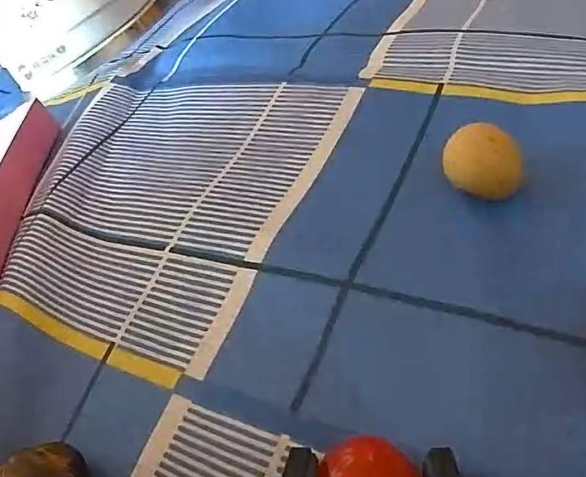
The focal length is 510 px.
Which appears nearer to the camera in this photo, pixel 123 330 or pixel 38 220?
pixel 123 330

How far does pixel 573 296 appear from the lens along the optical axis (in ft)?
0.427

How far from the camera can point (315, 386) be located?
14.0 centimetres

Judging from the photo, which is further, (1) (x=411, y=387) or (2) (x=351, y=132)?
(2) (x=351, y=132)

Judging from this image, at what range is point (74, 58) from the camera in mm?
369

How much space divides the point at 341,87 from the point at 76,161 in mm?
146

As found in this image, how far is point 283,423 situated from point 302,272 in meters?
0.052

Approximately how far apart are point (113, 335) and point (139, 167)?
0.095 meters

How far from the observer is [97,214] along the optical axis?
22.8 cm

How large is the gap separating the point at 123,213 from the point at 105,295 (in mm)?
44

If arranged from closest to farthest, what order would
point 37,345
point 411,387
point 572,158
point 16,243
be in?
point 411,387
point 572,158
point 37,345
point 16,243

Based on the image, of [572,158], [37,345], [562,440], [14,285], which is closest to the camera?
[562,440]

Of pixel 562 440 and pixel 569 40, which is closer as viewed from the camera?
pixel 562 440

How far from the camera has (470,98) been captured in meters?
0.200

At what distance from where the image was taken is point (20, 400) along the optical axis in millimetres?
173

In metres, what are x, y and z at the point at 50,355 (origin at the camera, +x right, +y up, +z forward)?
(-0.097, -0.042, 0.182)

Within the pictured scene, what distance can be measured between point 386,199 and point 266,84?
110mm

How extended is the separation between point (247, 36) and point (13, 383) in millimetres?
231

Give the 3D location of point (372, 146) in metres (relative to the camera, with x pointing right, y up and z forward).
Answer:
(0.031, 0.037, 0.199)

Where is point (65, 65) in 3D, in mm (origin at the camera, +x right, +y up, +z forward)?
(-187, 146, 371)

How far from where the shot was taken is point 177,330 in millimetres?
169

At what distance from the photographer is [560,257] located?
140 millimetres

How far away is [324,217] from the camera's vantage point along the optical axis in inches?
7.16
